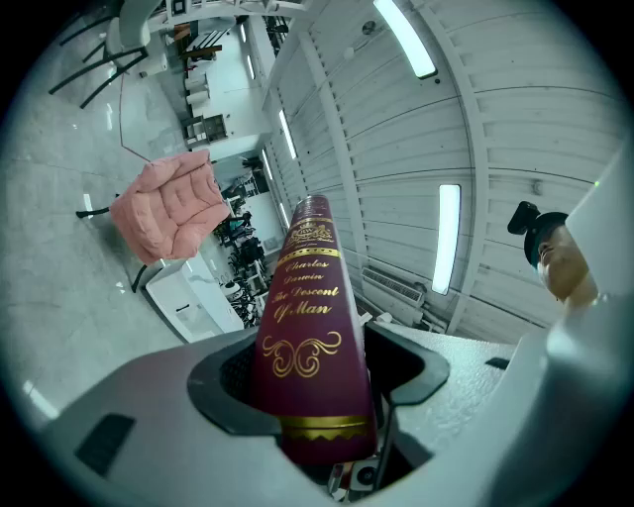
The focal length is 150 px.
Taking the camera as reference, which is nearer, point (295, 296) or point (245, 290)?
point (295, 296)

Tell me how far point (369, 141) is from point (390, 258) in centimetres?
197.1

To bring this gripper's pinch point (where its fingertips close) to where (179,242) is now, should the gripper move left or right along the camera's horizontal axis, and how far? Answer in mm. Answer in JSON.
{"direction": "left", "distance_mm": 895}

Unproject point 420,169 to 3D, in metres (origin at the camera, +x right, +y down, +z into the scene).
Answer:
(1.210, -0.968, 1.455)

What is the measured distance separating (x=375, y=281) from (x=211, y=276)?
8.627 feet

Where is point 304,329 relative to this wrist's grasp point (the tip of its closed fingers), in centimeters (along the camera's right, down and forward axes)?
(-1.6, -0.9, -3.2)

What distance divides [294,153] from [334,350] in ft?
12.374

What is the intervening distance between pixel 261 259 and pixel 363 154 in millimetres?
4525

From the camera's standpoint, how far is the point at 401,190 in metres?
1.813

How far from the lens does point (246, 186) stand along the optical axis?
15.409ft

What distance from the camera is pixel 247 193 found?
15.573 feet

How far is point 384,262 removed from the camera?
2660mm

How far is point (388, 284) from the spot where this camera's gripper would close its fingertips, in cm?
273.2

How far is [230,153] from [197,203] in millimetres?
5237

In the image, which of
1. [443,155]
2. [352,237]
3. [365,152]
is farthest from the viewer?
[352,237]

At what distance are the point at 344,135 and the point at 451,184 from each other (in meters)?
1.944

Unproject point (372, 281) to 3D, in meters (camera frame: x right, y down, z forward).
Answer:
(1.064, 0.613, 2.823)

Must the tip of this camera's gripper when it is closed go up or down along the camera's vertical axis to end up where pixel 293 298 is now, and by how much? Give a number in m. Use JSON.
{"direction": "up", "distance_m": 0.022}

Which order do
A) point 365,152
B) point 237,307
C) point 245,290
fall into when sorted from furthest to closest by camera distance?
1. point 245,290
2. point 237,307
3. point 365,152

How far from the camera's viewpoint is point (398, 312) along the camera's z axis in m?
2.394

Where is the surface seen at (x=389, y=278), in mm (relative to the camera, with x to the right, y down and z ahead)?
(1271, 505, 2516)

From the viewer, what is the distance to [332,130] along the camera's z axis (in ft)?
6.882

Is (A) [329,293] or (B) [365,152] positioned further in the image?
(B) [365,152]

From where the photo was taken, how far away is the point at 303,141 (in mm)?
3214

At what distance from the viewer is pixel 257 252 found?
4.978 meters

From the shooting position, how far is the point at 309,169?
11.860 ft
